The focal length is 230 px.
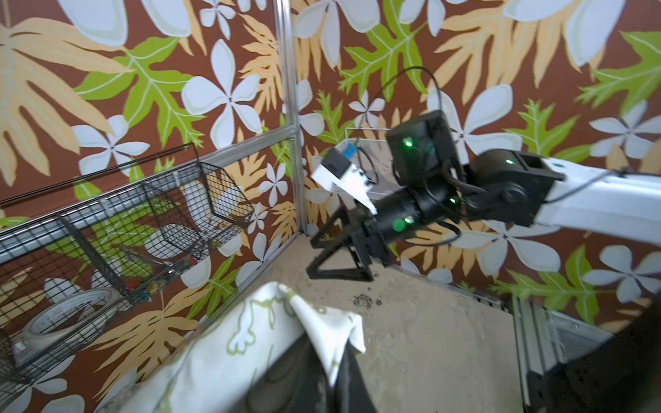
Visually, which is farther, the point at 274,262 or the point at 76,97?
the point at 274,262

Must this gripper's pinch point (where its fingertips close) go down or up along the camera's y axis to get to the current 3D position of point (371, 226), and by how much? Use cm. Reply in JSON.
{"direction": "up", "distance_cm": 2.7}

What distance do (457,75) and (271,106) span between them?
19.23 inches

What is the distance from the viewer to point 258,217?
0.753 m

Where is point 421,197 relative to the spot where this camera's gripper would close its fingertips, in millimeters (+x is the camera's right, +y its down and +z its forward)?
(111, -57, 182)

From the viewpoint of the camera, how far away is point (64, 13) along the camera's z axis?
310mm

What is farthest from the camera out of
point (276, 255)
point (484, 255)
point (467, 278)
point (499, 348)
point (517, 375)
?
point (276, 255)

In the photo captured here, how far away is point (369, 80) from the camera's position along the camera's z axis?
60.1 cm

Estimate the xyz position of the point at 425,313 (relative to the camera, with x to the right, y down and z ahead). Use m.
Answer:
(0.264, 0.281, 0.632)

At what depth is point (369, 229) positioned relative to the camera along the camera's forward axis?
261 millimetres

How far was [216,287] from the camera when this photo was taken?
0.662 metres

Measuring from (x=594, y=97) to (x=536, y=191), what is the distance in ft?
1.194

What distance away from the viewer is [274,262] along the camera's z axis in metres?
0.803

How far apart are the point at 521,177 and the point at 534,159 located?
0.046 meters

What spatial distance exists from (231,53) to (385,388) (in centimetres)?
77.8

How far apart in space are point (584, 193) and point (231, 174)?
64.4cm

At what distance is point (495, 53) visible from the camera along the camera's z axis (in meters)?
0.453

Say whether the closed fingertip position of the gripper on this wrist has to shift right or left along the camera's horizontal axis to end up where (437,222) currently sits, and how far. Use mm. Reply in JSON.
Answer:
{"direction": "right", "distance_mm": 135}

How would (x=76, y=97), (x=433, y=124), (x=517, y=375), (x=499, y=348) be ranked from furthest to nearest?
(x=499, y=348) > (x=517, y=375) > (x=76, y=97) > (x=433, y=124)

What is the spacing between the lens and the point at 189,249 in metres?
0.561

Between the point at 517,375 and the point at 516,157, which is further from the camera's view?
the point at 517,375

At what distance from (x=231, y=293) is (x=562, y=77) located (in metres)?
0.923

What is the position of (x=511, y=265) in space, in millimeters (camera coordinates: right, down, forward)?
(497, 157, 629)

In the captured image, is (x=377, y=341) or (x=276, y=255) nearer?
(x=377, y=341)

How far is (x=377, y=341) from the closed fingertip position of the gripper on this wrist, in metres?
0.562

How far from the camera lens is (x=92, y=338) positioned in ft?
0.986

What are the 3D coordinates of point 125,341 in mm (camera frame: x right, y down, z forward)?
(-425, 269, 482)
